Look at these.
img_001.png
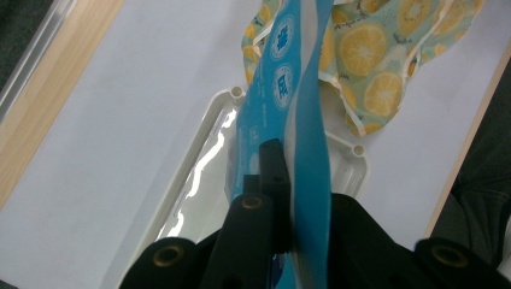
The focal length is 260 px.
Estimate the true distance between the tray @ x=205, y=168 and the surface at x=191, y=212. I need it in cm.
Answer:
6
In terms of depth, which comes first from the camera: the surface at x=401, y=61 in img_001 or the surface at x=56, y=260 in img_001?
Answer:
surface at x=401, y=61 in img_001
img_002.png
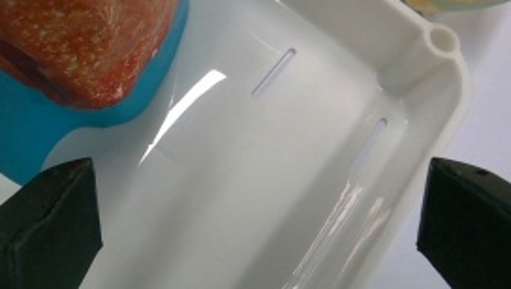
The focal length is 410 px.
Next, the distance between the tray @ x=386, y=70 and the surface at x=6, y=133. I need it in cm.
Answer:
16
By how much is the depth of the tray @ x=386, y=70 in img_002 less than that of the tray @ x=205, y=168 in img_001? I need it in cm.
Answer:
14
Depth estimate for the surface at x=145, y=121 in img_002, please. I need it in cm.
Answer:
17
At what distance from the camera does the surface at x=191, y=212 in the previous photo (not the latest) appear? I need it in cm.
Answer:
33
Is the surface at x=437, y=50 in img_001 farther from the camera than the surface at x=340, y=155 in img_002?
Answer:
yes
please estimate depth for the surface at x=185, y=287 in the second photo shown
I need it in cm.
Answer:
15
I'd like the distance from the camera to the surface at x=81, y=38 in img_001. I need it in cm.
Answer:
35
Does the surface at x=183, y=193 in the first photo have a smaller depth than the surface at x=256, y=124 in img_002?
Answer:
no
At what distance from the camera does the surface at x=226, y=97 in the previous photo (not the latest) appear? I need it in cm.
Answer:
33
